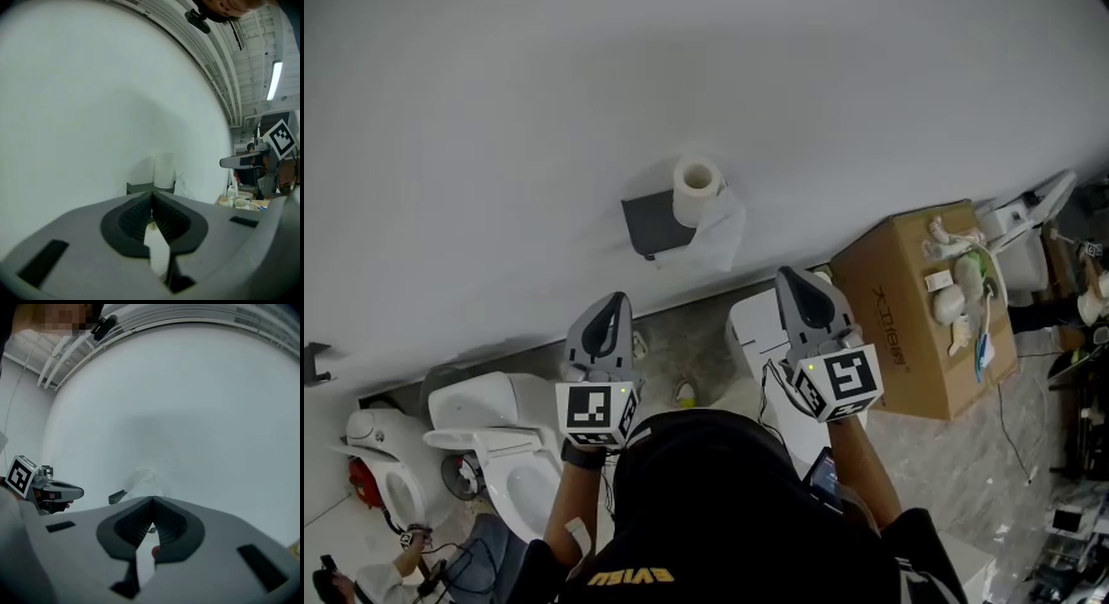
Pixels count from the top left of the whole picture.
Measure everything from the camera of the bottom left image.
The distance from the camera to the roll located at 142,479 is 0.30 m.
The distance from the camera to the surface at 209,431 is 0.24 m.
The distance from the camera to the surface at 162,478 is 0.28 m.
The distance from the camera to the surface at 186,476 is 0.25 m.
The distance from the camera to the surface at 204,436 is 0.25 m.
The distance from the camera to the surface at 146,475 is 0.30 m.
